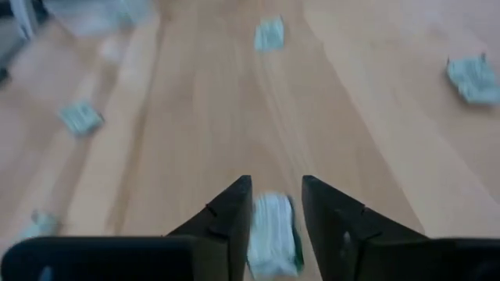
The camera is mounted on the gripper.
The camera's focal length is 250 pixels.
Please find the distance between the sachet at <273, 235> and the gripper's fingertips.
The sachet at <273, 235> is 5.8 cm away.
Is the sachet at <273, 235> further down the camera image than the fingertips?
Yes.
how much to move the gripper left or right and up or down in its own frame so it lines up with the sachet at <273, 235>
The gripper should go 0.3 cm right and 5.1 cm down.
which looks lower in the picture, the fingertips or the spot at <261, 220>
The spot at <261, 220> is lower in the picture.
